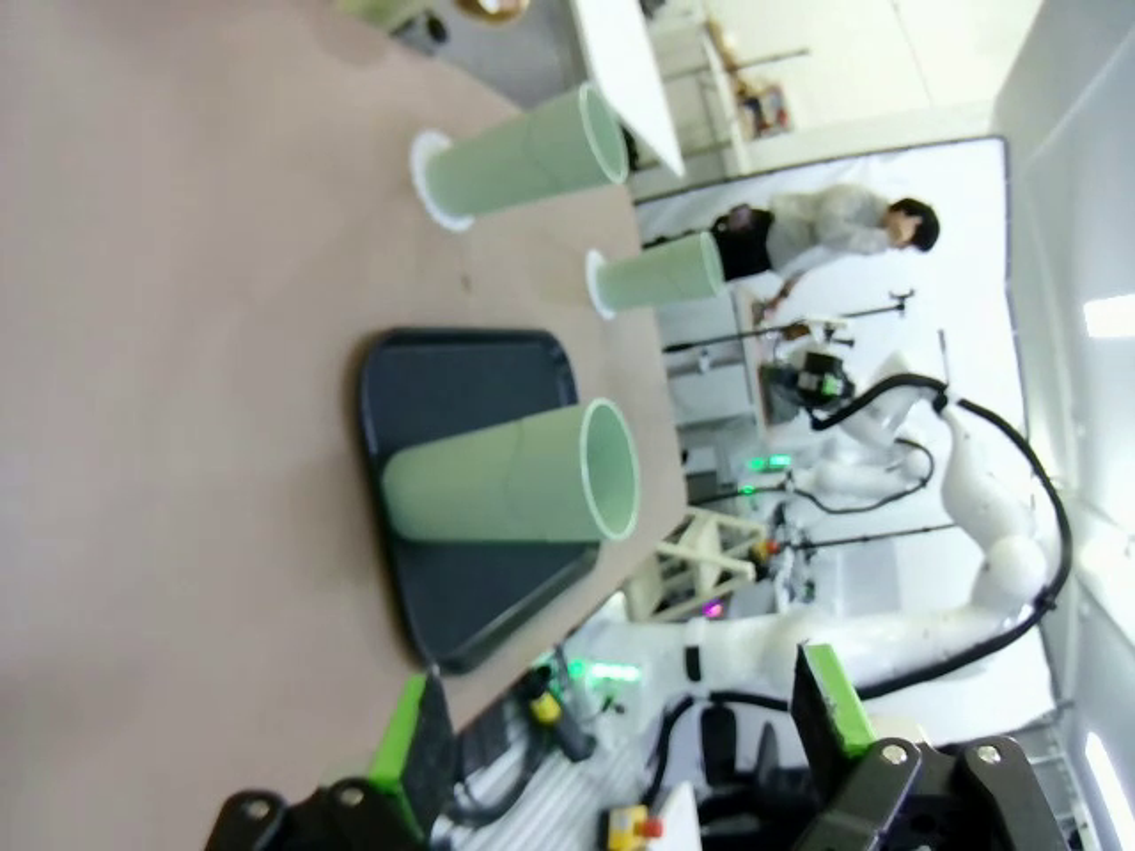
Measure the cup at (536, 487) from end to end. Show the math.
Real size ≈ 17.2 cm
Edge pixels: (391, 523), (638, 462)
Size in pixels = √((638 − 391)² + (523 − 462)²) = 254 px
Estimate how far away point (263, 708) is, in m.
0.314
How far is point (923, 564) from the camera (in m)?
2.870
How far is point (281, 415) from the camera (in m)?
0.364
